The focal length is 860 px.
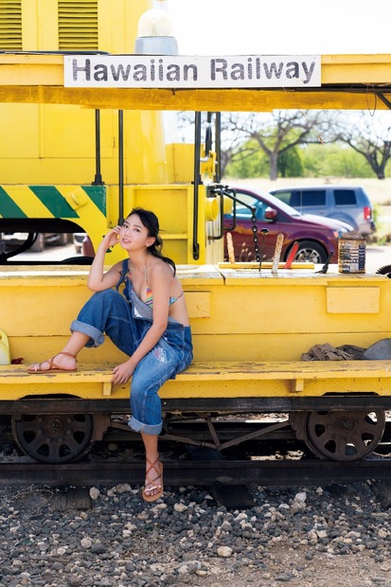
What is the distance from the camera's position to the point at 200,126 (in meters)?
6.09

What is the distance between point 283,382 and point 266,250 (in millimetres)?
11516

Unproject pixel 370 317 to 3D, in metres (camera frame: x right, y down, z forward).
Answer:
(1.08, 0.15, 5.34)

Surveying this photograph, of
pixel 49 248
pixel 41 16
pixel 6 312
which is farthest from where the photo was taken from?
pixel 49 248

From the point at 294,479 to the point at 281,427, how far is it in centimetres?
37

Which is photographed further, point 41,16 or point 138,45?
point 41,16

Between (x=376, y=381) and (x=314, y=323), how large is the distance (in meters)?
0.52

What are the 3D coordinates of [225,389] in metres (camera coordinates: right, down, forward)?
(0.18, 0.56, 5.04)

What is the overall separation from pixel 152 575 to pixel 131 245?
1.77 metres

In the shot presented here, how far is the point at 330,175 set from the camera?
50062 millimetres

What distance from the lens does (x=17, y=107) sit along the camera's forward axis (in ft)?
23.0

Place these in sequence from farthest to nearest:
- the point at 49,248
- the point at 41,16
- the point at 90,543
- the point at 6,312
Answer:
the point at 49,248 → the point at 41,16 → the point at 6,312 → the point at 90,543

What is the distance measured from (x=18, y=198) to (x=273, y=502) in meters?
2.93

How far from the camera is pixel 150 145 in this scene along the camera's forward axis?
22.9 ft

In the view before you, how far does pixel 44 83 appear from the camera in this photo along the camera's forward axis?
4.57m

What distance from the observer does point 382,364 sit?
502 cm

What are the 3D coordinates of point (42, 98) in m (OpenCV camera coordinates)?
(-0.91, -1.16, 5.13)

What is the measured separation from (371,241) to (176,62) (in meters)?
22.0

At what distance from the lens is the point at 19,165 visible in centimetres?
698

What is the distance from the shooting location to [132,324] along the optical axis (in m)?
5.00

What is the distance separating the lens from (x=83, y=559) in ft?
14.1

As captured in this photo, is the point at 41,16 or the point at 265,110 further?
the point at 41,16
